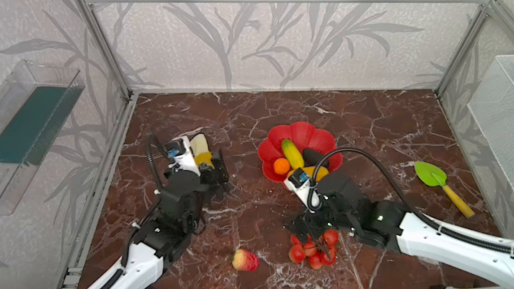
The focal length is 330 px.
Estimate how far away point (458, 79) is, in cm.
118.4
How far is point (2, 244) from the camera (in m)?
0.712
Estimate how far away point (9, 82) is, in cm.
71.9
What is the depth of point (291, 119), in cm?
116.6
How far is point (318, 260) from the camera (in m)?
0.822
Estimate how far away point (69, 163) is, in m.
0.939
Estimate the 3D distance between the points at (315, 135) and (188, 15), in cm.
55.3
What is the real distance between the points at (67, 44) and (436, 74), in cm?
122.9
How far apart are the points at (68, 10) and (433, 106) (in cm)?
122.5
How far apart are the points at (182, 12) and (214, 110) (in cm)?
35.1
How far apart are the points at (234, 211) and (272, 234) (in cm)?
12.7
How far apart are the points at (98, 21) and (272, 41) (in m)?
0.550
